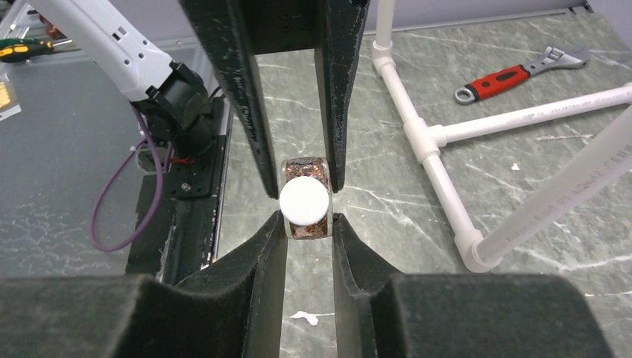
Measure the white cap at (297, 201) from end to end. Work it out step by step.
Real size ≈ 1.6 cm
Edges: (279, 204), (328, 197)
Size in the image = √((328 − 279)² + (204 − 197)²) = 49 px
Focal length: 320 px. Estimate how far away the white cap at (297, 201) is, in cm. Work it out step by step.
Depth = focal length × real size / size in the image = 320 × 1.6 / 49 = 10.4 cm
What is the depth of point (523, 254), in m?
0.406
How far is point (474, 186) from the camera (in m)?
0.459
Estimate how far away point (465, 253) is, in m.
0.387
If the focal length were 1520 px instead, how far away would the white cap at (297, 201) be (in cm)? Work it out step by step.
Depth = focal length × real size / size in the image = 1520 × 1.6 / 49 = 49.6 cm
